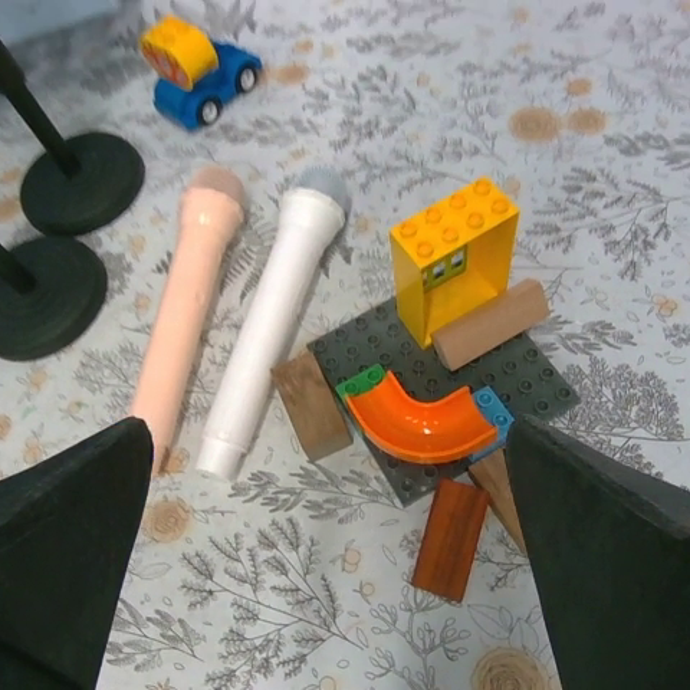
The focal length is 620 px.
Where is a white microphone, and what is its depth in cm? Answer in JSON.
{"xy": [314, 207], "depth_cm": 43.5}
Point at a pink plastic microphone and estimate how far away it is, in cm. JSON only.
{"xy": [212, 200], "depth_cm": 45.1}
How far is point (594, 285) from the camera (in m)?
0.42
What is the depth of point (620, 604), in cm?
9.1
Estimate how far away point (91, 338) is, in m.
0.47
